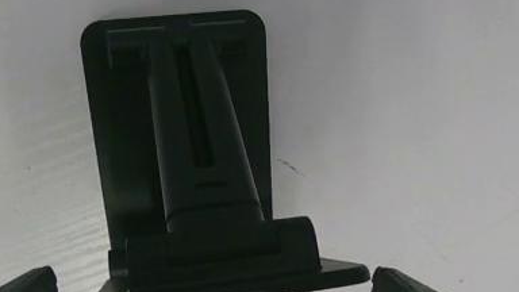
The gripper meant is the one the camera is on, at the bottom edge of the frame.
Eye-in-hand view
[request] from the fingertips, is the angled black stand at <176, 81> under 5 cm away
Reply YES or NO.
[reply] NO
